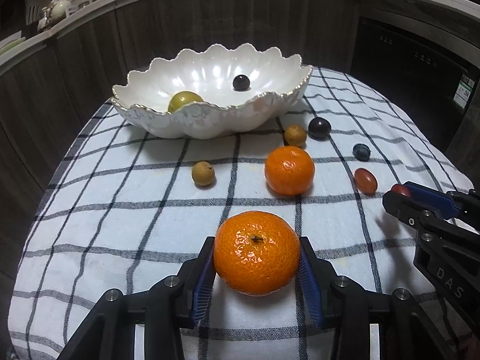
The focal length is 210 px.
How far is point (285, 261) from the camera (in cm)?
9.1
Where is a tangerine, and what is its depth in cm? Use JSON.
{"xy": [256, 248], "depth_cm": 9.1}
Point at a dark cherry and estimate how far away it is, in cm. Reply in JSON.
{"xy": [318, 128], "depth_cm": 23.3}
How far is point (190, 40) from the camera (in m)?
0.649
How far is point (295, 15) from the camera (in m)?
0.611
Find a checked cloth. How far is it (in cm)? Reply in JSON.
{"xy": [123, 212], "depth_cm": 17.1}
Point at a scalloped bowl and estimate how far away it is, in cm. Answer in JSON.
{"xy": [278, 80], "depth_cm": 30.8}
